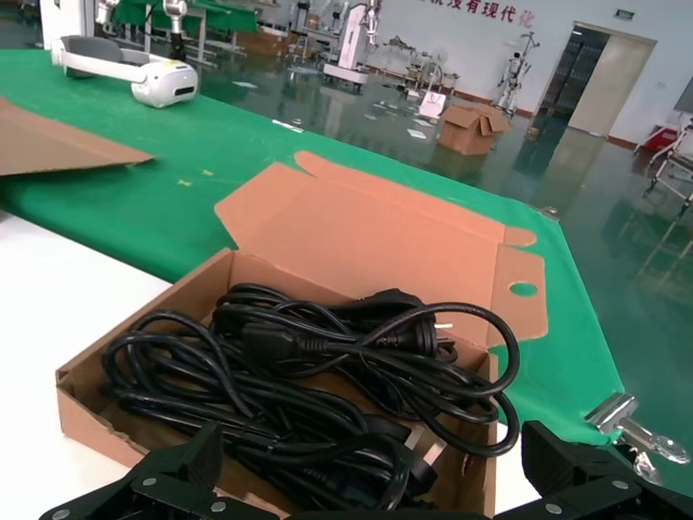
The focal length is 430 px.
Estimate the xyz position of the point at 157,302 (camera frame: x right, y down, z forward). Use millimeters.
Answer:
(-131, 28, 291)

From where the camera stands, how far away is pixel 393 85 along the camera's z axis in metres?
6.232

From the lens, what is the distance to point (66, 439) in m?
0.247

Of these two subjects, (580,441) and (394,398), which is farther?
(580,441)

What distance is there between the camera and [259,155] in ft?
2.300

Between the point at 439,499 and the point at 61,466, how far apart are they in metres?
0.221

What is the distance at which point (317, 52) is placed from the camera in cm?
660.4

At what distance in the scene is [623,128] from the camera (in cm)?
609.4

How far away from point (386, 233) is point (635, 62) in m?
7.290

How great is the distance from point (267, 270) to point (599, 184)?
4968 millimetres

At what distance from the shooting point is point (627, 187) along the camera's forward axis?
461.2 centimetres

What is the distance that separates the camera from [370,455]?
22.9 cm

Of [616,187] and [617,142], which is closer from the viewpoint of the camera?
[616,187]

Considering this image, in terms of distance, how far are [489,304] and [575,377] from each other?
0.111 m

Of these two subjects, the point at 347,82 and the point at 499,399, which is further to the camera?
the point at 347,82

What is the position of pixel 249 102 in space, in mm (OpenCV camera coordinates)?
(-906, -1461, 3879)

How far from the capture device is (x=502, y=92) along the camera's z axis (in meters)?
6.280

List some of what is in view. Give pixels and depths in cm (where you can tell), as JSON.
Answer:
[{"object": "looped cables", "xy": [326, 368]}, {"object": "plug", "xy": [422, 466], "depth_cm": 25.2}]
